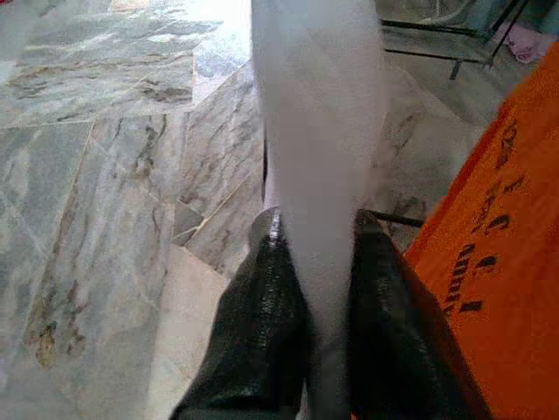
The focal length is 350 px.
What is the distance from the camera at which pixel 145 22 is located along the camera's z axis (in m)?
1.33

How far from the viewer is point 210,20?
1.33 m

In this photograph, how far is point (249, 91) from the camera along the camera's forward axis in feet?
3.74

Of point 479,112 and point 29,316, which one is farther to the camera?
point 479,112

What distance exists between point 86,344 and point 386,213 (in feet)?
2.44

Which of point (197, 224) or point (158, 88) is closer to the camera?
point (197, 224)

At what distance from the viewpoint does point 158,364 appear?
2.391ft

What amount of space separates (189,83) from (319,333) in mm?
1215

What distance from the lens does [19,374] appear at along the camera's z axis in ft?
2.39

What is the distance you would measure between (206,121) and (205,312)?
576 mm

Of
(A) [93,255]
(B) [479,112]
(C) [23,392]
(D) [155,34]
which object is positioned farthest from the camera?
(D) [155,34]

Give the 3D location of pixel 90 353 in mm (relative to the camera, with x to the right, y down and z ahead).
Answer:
(-400, 311, 742)

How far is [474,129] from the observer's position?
100.9cm

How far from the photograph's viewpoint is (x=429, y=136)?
0.99 meters

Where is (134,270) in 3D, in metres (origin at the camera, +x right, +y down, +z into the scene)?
(-0.342, 0.153, 0.832)

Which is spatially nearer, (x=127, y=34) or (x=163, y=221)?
(x=163, y=221)

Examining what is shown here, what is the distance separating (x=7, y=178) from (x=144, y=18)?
2.547 feet

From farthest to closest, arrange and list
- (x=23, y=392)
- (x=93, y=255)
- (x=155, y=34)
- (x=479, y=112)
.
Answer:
(x=155, y=34), (x=479, y=112), (x=93, y=255), (x=23, y=392)

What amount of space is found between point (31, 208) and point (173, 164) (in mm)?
381

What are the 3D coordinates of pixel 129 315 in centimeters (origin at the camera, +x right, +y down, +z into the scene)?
(-33.3, 24.3, 78.0)

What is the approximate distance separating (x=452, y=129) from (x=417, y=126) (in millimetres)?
96

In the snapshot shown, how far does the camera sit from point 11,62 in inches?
48.39

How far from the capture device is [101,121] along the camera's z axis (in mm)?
1076
